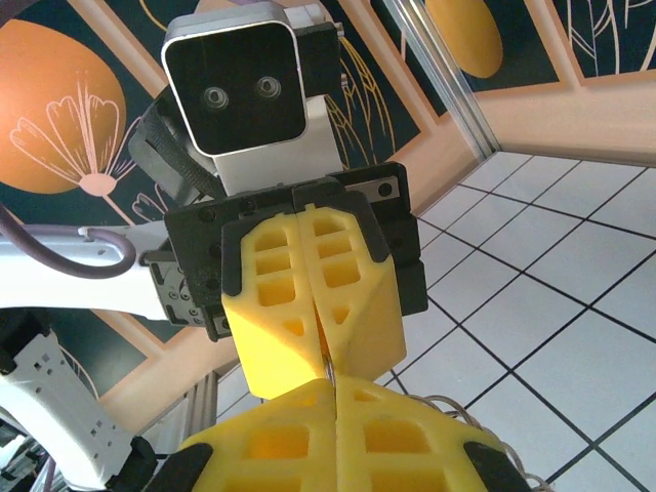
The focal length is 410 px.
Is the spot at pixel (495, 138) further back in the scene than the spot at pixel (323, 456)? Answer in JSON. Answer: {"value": true}
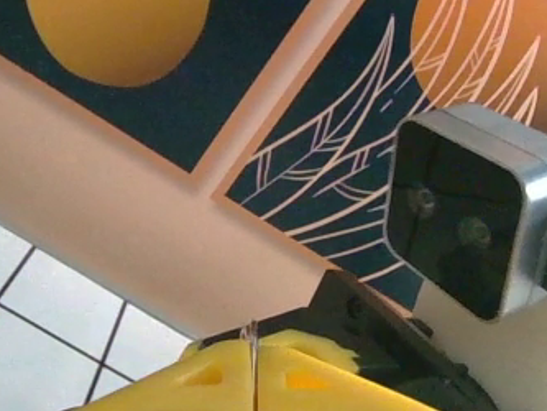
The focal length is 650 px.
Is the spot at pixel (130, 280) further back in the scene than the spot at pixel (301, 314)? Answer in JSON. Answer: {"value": true}
